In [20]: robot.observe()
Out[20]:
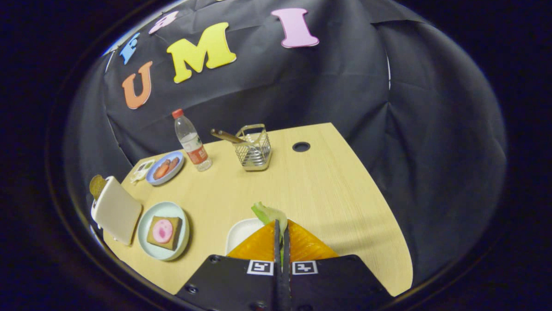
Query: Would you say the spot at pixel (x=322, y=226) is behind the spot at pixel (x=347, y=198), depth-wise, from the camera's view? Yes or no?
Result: No.
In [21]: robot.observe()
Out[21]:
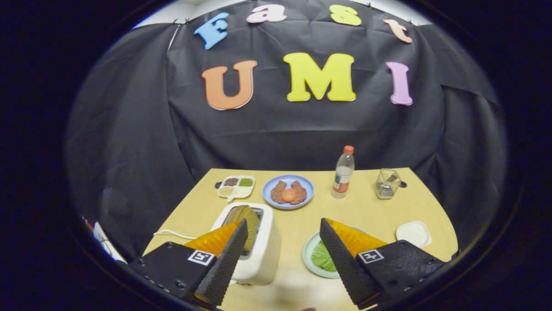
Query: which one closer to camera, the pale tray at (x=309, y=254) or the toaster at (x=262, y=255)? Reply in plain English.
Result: The toaster is nearer the lens.
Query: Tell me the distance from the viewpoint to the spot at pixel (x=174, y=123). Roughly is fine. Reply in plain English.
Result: Looks like 76 cm.
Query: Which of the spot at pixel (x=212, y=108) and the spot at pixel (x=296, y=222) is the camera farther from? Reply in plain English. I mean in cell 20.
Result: The spot at pixel (x=212, y=108).
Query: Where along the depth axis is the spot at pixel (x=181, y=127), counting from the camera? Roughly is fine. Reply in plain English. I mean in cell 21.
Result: Looks like 79 cm.
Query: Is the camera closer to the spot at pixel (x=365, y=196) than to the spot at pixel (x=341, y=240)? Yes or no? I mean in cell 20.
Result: No.
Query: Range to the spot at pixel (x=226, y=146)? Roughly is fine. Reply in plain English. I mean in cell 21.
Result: 85 cm or so.
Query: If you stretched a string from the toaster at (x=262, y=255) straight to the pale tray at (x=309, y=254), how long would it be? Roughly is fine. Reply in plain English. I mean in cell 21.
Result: It comes to 19 cm.
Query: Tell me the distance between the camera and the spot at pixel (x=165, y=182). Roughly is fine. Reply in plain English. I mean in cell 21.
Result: Depth: 72 cm.
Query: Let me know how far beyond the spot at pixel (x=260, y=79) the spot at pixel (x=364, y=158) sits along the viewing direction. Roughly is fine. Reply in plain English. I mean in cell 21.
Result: The gap is 11 cm.
